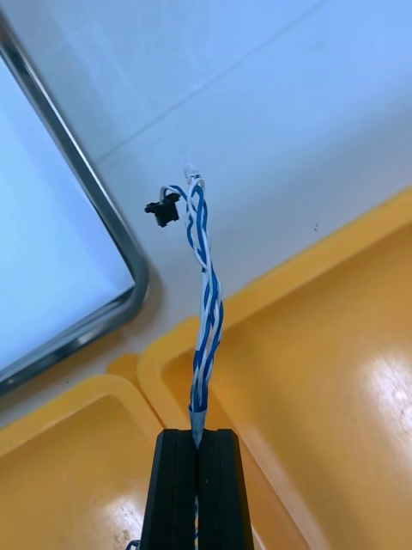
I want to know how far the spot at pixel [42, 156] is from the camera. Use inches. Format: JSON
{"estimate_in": 11.1}
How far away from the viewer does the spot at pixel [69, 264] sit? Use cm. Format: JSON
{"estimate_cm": 28.8}
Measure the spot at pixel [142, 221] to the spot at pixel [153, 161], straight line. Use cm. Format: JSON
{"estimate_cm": 4.8}
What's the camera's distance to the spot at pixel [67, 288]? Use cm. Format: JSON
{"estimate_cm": 29.1}
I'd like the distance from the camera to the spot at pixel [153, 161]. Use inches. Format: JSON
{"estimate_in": 10.8}
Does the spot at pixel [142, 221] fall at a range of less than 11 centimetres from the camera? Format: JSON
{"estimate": false}
